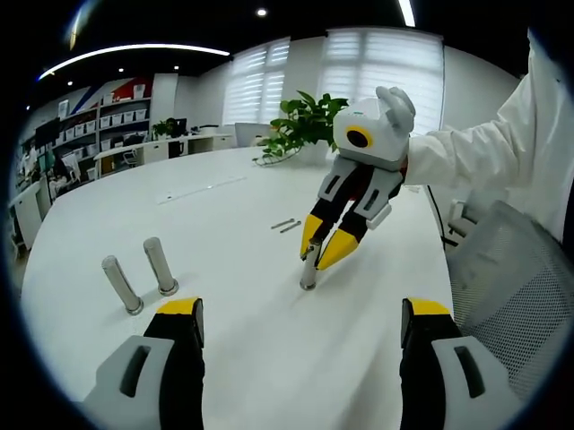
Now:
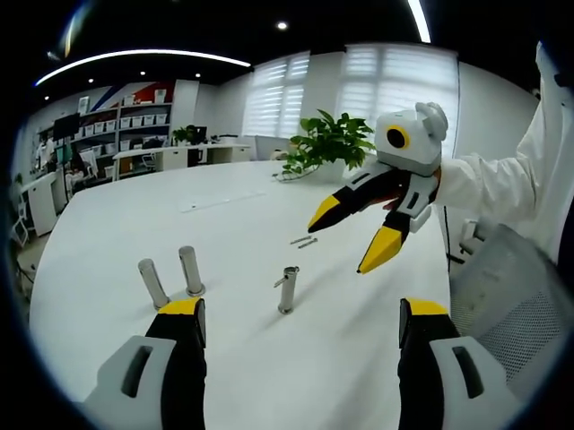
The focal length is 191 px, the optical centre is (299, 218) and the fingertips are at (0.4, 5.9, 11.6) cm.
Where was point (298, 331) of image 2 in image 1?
[287, 319]
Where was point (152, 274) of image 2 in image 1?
[117, 272]
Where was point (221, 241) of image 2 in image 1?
[197, 231]
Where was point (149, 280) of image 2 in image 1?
[114, 280]
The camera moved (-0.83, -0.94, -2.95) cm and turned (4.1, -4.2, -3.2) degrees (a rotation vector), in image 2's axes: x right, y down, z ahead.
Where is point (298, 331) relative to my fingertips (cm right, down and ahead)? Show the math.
Same point in image 1: (287, 319)
Lens distortion: too large to triangulate
Depth by eye ≈ 18.4 cm
Right of the camera ≈ -0.2 cm
Down from the camera ≈ 12.4 cm
From the fingertips = (right, down, depth) - fingertips = (-0.2, 12.4, 18.4) - (0.4, 5.9, 11.6) = (-0.6, 6.5, 6.8) cm
Between the fingers? no
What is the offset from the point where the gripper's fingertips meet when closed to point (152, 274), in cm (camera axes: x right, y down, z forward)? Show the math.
Same point in image 1: (117, 272)
Lens distortion: too large to triangulate
Depth by eye ≈ 14.9 cm
Right of the camera ≈ -15.5 cm
Down from the camera ≈ 5.8 cm
From the fingertips = (right, down, depth) - fingertips = (-15.5, 5.8, 14.9) - (0.4, 5.9, 11.6) = (-15.9, -0.1, 3.3) cm
Between the fingers? no
